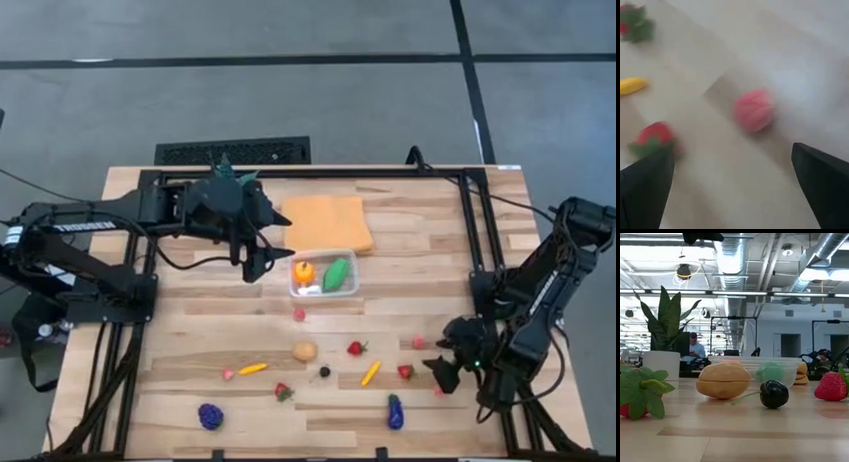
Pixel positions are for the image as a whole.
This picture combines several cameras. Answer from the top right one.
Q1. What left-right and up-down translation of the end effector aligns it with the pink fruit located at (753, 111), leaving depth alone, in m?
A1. 0.014 m right, 0.012 m up.

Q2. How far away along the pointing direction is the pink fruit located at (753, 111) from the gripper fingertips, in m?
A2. 0.030 m.

